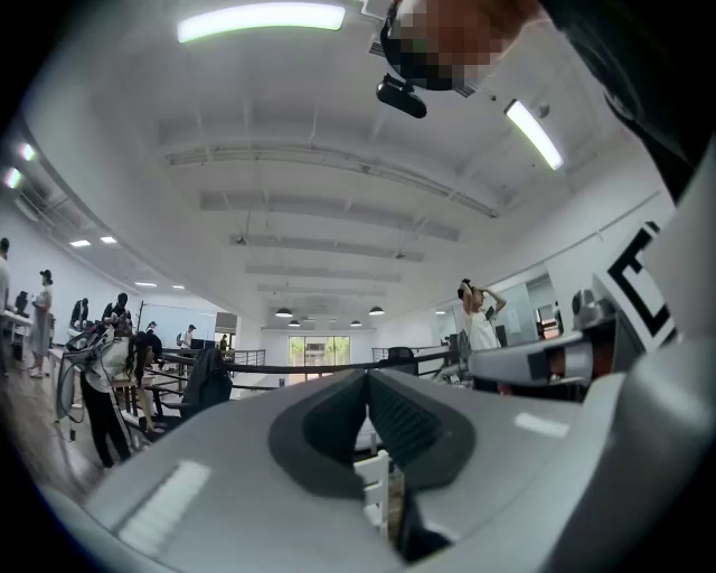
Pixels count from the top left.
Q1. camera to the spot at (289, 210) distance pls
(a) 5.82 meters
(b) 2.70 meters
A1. b

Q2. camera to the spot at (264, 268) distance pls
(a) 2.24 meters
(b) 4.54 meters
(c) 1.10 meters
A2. b

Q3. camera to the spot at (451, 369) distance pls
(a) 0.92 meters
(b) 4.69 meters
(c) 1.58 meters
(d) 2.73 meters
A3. c

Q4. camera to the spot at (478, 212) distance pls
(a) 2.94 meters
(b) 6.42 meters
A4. a

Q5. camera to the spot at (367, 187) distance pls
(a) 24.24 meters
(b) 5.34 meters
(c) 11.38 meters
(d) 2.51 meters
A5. d

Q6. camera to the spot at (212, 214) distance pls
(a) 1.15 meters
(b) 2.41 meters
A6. b

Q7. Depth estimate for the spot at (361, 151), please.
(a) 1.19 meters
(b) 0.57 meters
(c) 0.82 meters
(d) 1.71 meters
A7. d

